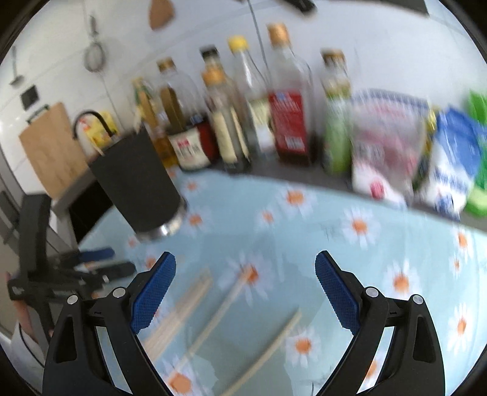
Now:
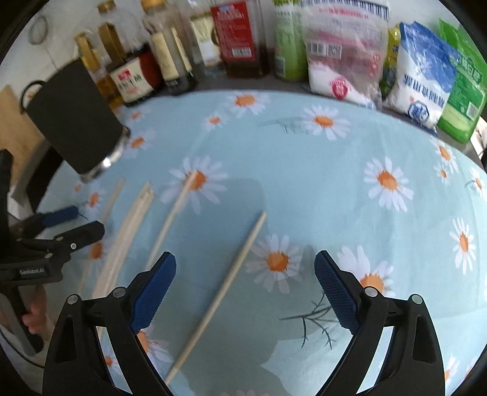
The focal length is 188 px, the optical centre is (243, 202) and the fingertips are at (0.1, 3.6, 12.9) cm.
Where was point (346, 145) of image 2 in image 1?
[374, 251]
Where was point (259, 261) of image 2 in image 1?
[290, 345]
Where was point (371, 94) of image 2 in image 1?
[404, 192]
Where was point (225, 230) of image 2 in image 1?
[269, 320]
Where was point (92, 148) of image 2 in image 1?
[150, 213]
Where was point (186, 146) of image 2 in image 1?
[241, 237]
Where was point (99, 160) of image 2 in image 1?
[157, 225]
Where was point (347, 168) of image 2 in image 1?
[370, 275]
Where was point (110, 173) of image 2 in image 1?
[168, 243]
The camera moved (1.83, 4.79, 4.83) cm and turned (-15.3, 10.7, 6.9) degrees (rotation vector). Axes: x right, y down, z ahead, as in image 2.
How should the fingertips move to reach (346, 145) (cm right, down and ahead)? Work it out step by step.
Same point in image 1: (374, 251)
Lens distortion: too large to triangulate
Depth ≈ 16.5 cm
Right of the camera ≈ 10.6 cm
Down from the camera ≈ -5.9 cm
From the fingertips = (right, down, depth) − fingertips = (10.6, -5.9, 16.5) − (0.1, 3.6, 12.9) = (10.5, -9.5, 3.6) cm
If I closed now, would that point be between the fingertips? no
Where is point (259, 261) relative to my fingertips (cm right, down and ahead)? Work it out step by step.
Same point in image 1: (290, 345)
Lens distortion: too large to triangulate
Depth ≈ 12.6 cm
Right of the camera = (x − centre x) × depth / focal length = (259 − 243) × 12.6 / 188 = 1.1 cm
Down from the camera = (y − centre y) × depth / focal length = (261 − 202) × 12.6 / 188 = 4.0 cm
From the fingertips = (right, down, depth) − fingertips = (1.1, 4.0, 12.6) − (0.1, 3.6, 12.9) = (1.0, 0.4, -0.3) cm
If I closed now, would that point be between the fingertips? yes
